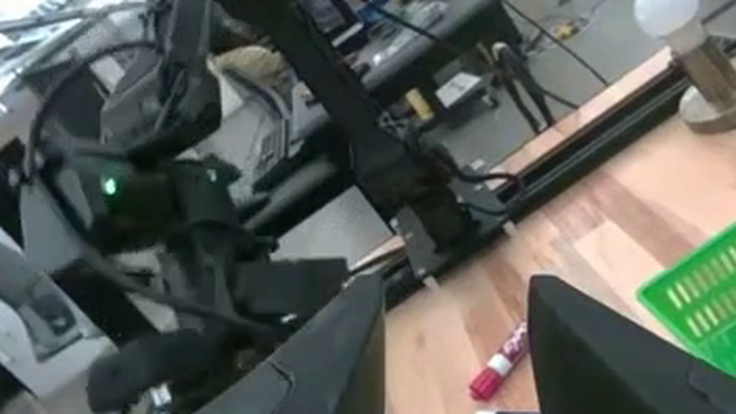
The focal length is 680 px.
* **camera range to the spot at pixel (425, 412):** 59.2 centimetres
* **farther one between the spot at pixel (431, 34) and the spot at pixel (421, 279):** the spot at pixel (431, 34)
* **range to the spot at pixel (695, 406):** 6.4 centimetres
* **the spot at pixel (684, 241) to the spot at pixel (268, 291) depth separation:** 13.8 centimetres
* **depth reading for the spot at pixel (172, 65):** 45.0 centimetres
